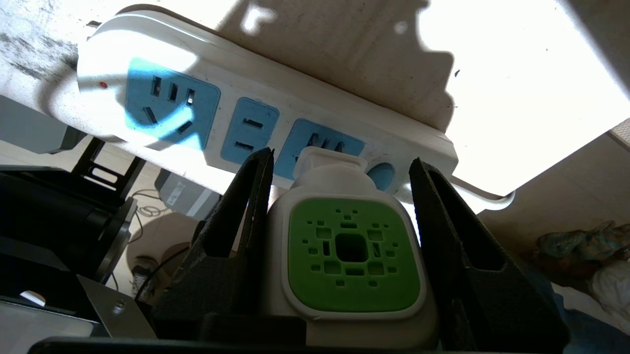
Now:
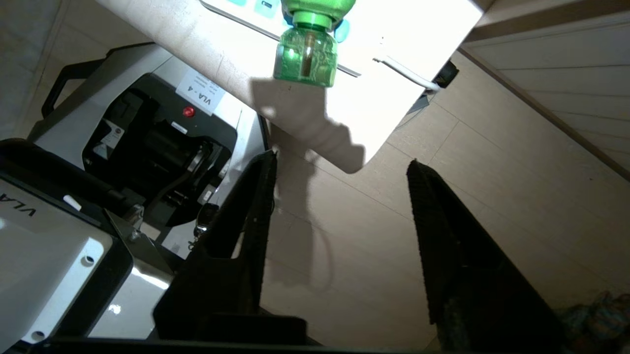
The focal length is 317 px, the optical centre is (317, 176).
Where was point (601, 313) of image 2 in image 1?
[597, 239]
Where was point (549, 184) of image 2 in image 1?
hidden
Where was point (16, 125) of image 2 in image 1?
out of view
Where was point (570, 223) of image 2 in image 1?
[602, 159]
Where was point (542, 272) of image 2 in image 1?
[553, 202]
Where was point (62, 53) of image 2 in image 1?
out of view
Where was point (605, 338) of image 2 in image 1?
[591, 258]
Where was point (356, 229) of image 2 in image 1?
hidden
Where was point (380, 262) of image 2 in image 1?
hidden
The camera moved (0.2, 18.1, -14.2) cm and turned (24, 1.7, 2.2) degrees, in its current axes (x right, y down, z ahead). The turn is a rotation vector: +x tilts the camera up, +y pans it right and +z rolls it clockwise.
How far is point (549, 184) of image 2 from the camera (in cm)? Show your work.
Match in image 1: hidden, so can't triangulate
Depth by eye ≈ 118.6 cm
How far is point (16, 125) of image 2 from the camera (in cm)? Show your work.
Match in image 1: out of view, so can't triangulate
Depth by eye ≈ 98.3 cm
